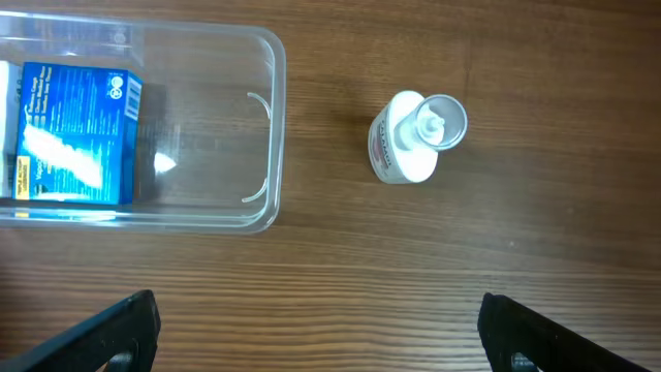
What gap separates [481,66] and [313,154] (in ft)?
0.60

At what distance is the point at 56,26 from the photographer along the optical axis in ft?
0.73

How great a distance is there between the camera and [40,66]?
0.875ft

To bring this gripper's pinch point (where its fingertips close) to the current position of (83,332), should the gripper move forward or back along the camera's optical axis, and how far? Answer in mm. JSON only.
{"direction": "back", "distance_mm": 28}

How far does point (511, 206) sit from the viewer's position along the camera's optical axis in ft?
1.05

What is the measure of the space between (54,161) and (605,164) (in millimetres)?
496

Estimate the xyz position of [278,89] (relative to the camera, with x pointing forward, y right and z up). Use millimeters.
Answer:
(216, -32, 62)

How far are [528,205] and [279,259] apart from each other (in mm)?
244

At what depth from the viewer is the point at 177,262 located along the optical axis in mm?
305

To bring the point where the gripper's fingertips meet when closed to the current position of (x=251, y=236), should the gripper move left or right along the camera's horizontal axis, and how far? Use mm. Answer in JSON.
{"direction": "left", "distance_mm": 70}

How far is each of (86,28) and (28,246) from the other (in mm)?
206

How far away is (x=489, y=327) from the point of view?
9.1cm

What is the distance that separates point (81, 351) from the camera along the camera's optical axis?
0.07 metres

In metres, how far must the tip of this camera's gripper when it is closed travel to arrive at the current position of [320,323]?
0.24

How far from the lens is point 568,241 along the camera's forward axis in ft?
1.06

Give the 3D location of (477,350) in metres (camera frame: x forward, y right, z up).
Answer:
(0.318, 0.144, -0.159)

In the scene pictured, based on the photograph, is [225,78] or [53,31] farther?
[225,78]

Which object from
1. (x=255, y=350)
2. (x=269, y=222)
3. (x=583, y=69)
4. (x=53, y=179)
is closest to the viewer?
(x=269, y=222)

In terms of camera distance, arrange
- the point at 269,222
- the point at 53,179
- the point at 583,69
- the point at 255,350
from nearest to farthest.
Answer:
the point at 269,222 → the point at 53,179 → the point at 255,350 → the point at 583,69

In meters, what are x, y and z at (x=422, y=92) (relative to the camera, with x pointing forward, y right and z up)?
(0.319, 0.091, 0.088)

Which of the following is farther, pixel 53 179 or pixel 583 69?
pixel 583 69

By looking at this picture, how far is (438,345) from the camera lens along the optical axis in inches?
12.45

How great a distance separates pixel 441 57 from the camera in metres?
0.32

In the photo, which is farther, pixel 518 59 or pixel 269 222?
pixel 518 59

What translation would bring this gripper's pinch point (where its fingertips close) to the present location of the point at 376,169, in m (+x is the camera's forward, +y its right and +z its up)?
(0.203, 0.044, 0.048)

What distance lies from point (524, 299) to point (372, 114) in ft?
0.76

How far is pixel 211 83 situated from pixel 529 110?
0.30 metres
